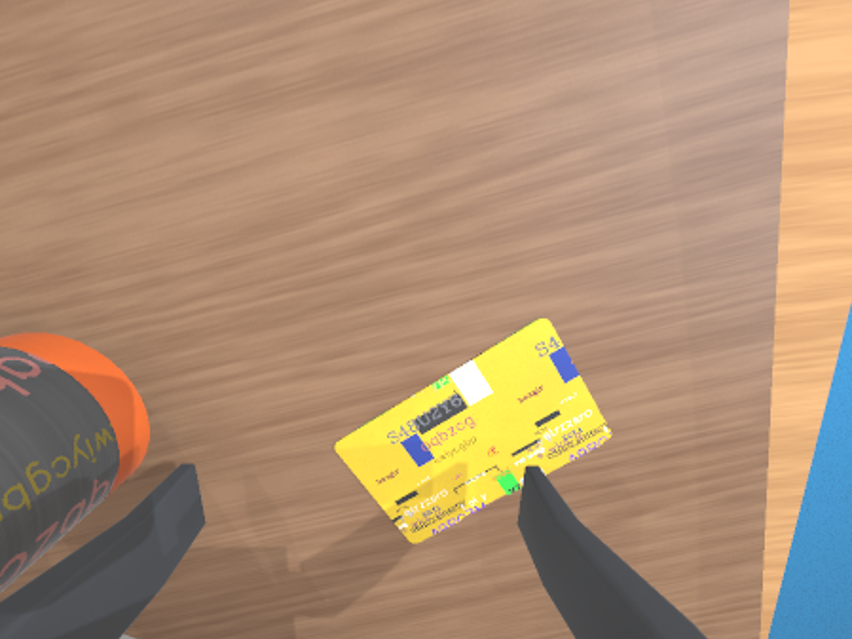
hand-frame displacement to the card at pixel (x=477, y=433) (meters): right 0.04, up 0.01 and forward 0.02
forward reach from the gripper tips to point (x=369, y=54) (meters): 0.02
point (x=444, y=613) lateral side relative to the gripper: right
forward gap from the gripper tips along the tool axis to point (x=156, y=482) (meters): 0.02
